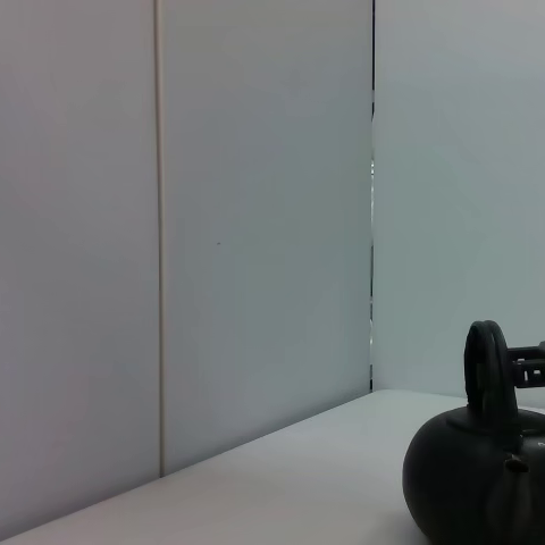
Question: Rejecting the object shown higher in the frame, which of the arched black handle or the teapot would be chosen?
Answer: The teapot.

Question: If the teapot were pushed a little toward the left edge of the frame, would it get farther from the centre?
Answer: No.

